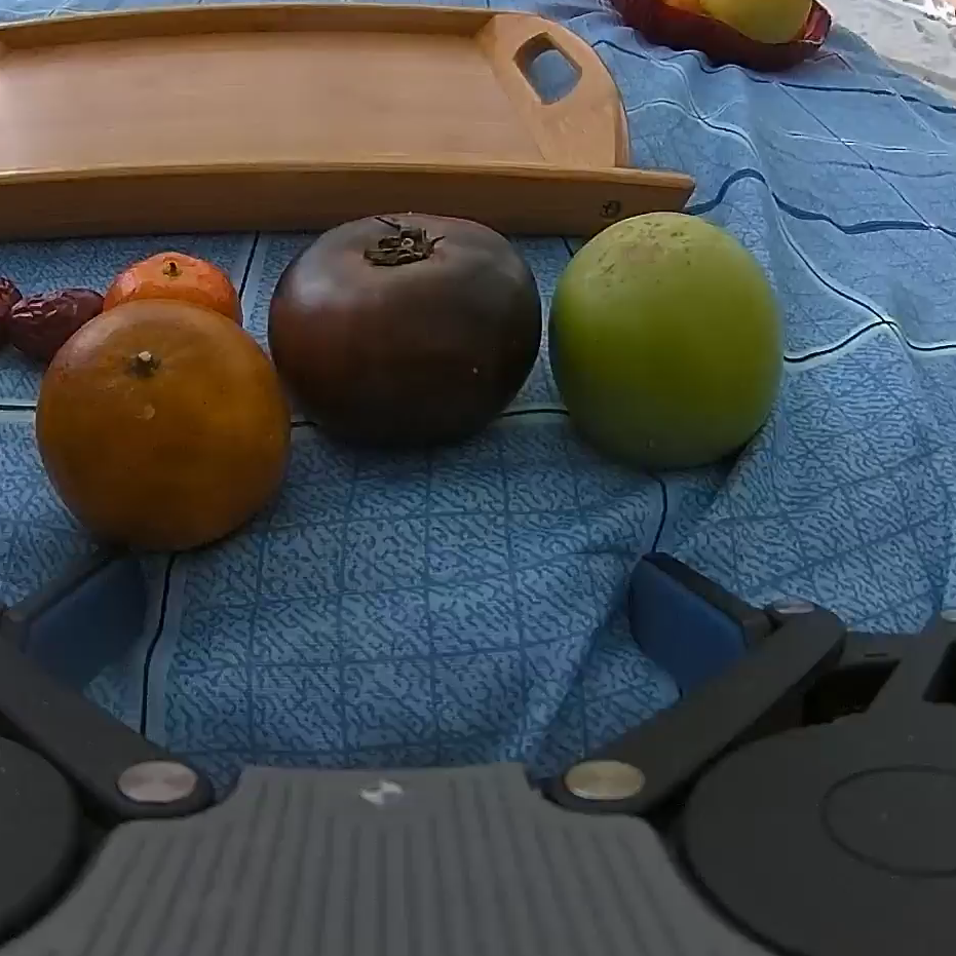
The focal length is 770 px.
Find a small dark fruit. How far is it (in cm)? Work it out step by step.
Pixel: (407, 322)
Edge pixels: (268, 331), (540, 331)
Size in pixels = 540 - 268 = 272 px
Real size ≈ 6.3 cm
Depth = focal length · real size / size in pixels = 770 · 6.3 / 272 = 17.8 cm
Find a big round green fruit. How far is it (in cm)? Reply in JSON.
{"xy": [663, 328], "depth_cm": 15.8}
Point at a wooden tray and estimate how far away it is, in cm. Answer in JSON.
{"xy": [190, 118], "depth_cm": 33.0}
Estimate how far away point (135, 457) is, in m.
0.137
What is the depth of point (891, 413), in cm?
17.5
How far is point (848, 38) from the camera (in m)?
0.575
